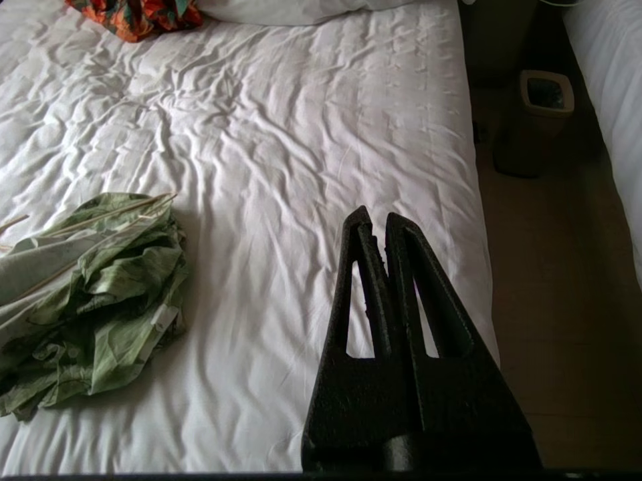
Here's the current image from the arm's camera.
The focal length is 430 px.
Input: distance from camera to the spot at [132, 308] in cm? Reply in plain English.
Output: The camera is separated from the spot at [132, 308] by 56.9 centimetres.
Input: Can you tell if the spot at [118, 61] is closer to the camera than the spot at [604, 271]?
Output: yes
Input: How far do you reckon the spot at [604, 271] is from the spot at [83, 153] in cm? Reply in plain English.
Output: The direct distance between the spot at [604, 271] and the spot at [83, 153] works out to 145.8 centimetres.
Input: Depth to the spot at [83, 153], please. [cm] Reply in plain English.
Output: From the lens, the spot at [83, 153] is about 80.0 centimetres away.
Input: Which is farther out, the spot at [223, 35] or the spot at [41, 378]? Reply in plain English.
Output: In this photo, of the spot at [223, 35] and the spot at [41, 378], the more distant one is the spot at [223, 35].
